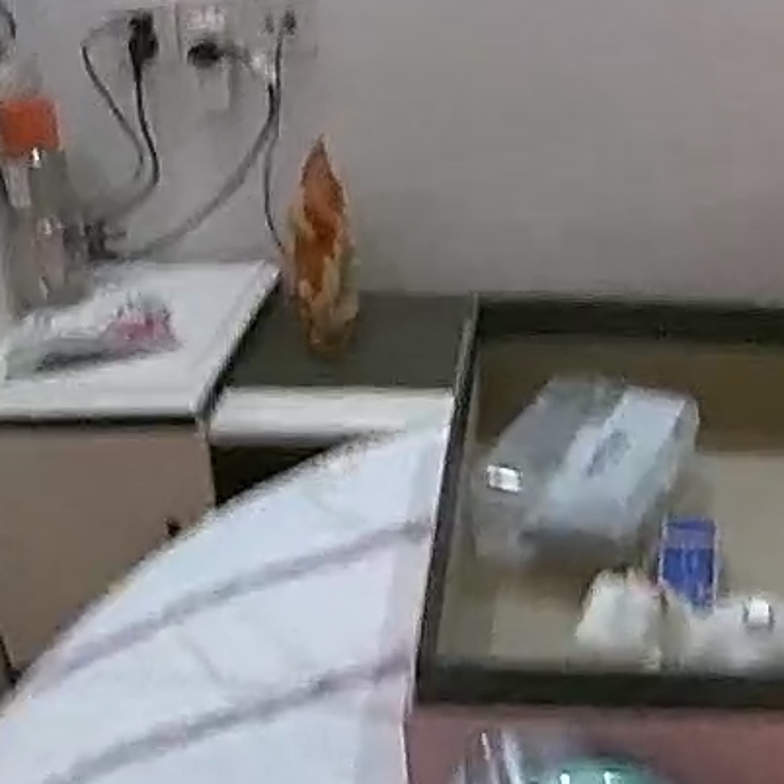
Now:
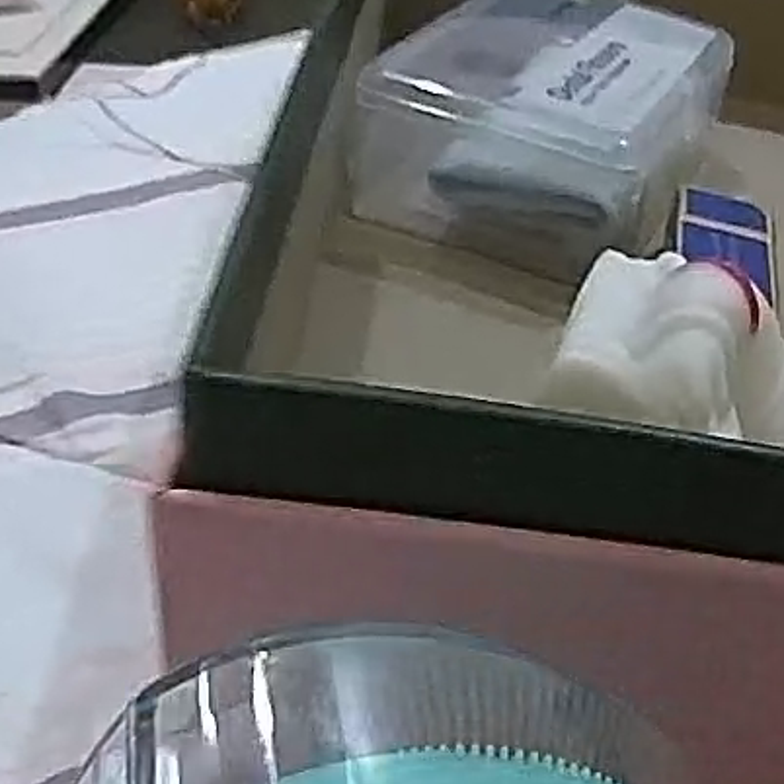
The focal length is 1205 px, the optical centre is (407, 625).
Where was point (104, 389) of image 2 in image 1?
[353, 669]
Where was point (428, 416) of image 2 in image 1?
[519, 669]
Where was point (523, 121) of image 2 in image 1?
[566, 494]
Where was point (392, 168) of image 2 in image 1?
[495, 528]
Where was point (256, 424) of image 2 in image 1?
[450, 679]
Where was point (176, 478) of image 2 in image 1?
[413, 707]
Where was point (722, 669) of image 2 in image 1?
[664, 767]
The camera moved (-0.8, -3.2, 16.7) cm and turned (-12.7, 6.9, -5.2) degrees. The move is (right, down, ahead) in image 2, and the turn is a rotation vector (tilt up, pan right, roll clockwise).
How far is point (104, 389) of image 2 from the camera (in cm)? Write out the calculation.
In image 1: (353, 669)
Lens distortion: too large to triangulate
Depth ≈ 19.4 cm
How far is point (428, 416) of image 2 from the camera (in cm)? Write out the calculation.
In image 1: (519, 669)
Lens distortion: small
Without the rotation = (519, 669) rotated by (12.7, -6.9, 5.2) degrees = (382, 403)
Parallax in x = 382 - 428 = -46 px
Pixels from centre = 382 - 407 = -25 px
Depth = (focal length × move right - pixels from centre × move ahead) / parallax = (1205 × (-0.8) - (-25) × 16.7) / (-46) = (-964 - (-417.5)) / (-46) = -546.5 / (-46) = 11.9 cm
